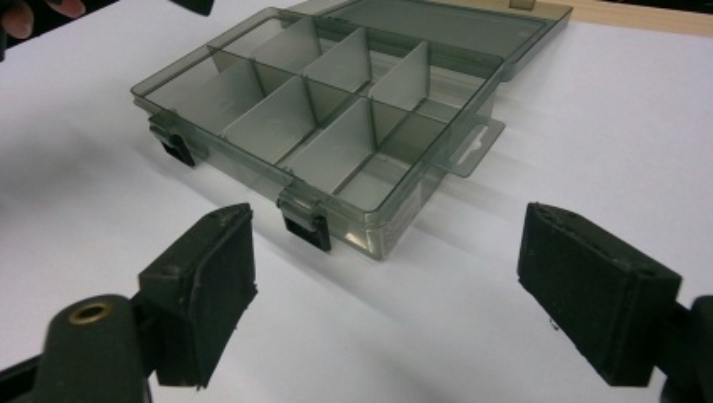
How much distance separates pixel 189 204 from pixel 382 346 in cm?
14.3

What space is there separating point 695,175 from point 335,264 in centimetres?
19.0

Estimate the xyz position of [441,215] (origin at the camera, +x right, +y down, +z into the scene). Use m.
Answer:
(0.045, 0.007, 0.191)

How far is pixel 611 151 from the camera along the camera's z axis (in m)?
0.203

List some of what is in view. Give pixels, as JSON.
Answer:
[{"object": "box", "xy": [337, 118]}]

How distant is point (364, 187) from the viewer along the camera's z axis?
0.209 metres

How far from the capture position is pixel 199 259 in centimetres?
6.8

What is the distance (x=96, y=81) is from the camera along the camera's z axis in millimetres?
333

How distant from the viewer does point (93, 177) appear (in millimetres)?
247

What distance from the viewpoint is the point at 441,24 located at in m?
0.312

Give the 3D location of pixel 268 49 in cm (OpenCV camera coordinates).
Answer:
(-5.9, -10.5, 24.9)

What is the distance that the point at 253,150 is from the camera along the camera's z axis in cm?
21.0

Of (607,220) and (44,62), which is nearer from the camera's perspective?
(607,220)

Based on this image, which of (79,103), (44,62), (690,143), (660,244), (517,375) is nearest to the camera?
(517,375)

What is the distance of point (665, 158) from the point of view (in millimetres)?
195

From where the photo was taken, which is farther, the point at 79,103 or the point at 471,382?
the point at 79,103

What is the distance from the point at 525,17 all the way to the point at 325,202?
25.5 cm

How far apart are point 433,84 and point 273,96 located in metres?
0.106
